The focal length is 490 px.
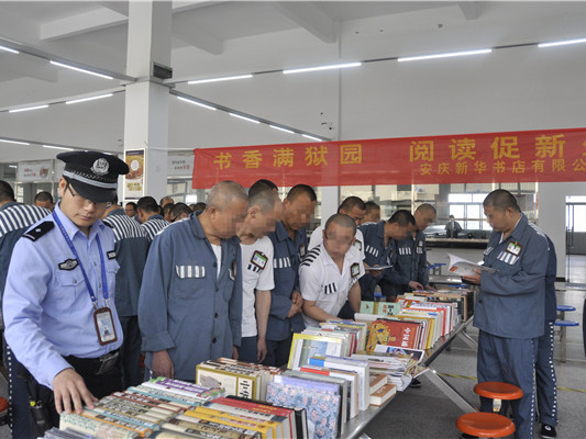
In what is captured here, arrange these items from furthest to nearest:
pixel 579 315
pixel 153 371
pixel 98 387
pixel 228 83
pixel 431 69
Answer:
1. pixel 228 83
2. pixel 431 69
3. pixel 579 315
4. pixel 153 371
5. pixel 98 387

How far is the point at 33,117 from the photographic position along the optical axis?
47.4 feet

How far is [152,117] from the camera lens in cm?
632

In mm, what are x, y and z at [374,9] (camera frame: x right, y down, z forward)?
(1567, -4051, 9359)

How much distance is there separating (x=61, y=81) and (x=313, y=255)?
12629 mm

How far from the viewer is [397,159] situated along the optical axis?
638 centimetres

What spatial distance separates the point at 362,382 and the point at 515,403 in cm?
173

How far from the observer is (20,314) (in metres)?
1.49

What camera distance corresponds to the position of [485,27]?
28.7ft

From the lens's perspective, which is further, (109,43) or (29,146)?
(29,146)

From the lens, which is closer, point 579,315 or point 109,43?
point 579,315

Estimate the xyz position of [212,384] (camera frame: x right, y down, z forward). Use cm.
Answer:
(-29, 60, 177)

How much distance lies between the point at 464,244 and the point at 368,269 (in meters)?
6.68

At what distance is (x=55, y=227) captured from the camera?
168cm

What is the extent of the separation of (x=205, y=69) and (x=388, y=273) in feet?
27.1

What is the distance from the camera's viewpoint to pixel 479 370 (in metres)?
3.24

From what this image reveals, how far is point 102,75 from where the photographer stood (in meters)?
5.81

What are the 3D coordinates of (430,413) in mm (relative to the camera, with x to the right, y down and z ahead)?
(1078, 1521, 3804)

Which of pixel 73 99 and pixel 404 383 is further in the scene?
pixel 73 99

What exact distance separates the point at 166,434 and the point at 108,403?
0.29 meters

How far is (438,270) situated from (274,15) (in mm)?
6269

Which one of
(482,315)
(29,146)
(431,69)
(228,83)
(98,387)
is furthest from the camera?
(29,146)

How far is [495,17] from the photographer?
28.3ft
